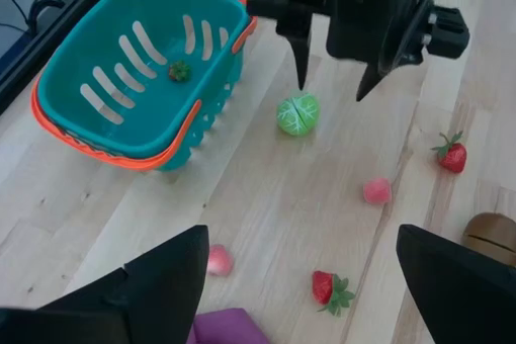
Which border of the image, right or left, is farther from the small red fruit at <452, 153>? Left.
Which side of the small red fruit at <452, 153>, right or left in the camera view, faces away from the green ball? Right.
